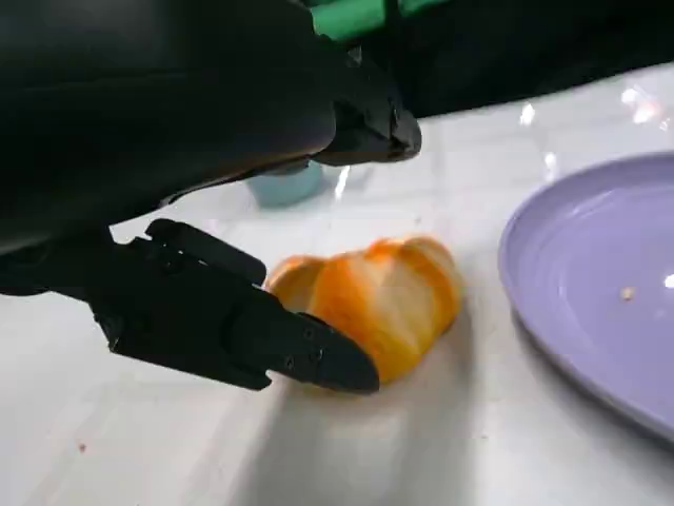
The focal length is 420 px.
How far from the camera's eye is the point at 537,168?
1.036ft

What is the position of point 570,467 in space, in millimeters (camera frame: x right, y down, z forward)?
(78, 73, 141)

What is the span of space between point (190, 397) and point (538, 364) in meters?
0.167

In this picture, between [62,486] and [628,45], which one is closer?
[62,486]

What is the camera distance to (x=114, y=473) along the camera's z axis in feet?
0.600

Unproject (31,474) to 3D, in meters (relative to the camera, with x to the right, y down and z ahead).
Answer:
(-0.147, 0.105, 0.194)

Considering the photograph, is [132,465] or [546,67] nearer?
[132,465]

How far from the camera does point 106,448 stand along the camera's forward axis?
196 millimetres

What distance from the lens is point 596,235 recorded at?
21.5 cm

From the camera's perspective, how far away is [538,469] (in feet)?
0.468

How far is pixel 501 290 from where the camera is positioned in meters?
0.218

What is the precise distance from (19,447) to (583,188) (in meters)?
0.328

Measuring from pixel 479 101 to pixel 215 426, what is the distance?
0.628 meters

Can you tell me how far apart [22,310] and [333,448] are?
0.303 meters

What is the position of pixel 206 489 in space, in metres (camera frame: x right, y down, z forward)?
(-0.055, 0.096, 0.167)

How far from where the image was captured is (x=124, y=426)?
0.671ft

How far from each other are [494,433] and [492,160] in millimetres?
248

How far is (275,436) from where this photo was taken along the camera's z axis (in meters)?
0.179

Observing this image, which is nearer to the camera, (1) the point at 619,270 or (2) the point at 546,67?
(1) the point at 619,270

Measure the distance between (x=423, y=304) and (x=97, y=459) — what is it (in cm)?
16.8

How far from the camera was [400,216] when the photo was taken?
30.6 cm

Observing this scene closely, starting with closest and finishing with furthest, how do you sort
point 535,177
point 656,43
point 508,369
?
point 508,369 < point 535,177 < point 656,43

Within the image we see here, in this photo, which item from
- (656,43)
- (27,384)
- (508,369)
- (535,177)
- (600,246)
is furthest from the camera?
(656,43)
